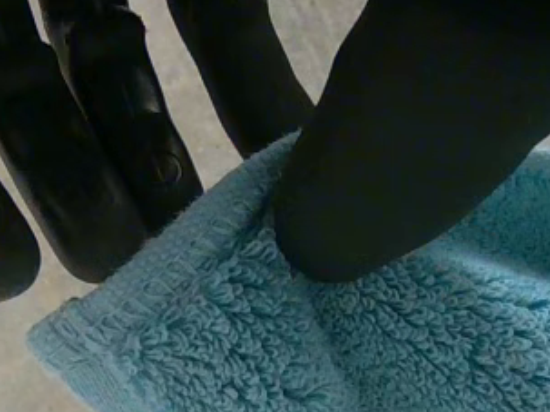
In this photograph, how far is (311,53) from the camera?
65.0cm

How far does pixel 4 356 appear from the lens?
59.2 cm

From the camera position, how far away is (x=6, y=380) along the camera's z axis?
0.59 m

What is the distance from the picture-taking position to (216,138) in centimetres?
63.2
